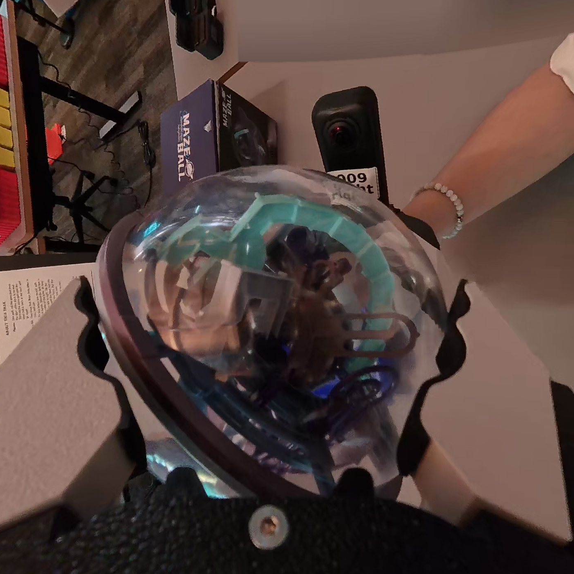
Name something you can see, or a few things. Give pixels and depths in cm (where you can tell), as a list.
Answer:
- dark blue product box [191,136]: 59.3 cm
- pale table [432,85]: 52.6 cm
- forearm [496,145]: 33.3 cm
- beaded bracelet [456,203]
- printed instruction sheet [5,315]: 45.7 cm

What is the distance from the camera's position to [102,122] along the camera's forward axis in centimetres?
262.0

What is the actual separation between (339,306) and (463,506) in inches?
2.81

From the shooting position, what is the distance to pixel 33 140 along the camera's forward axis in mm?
1636

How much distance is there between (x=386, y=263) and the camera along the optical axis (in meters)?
0.132

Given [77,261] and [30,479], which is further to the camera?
[77,261]

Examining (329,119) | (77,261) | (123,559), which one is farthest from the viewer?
(77,261)

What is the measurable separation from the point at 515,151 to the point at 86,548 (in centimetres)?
40.8

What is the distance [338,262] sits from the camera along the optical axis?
0.127 meters

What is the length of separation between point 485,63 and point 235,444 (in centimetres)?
60.3

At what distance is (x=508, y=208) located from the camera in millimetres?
465

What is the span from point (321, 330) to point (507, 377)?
0.179ft

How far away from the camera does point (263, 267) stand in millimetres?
119

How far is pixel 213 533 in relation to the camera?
0.155ft

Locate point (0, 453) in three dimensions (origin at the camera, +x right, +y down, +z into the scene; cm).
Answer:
(-5.5, 3.2, 6.0)

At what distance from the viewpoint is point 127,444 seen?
6.6cm

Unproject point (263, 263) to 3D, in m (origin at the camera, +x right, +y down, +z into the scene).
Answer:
(-0.009, -0.008, 0.120)

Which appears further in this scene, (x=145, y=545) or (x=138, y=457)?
(x=138, y=457)
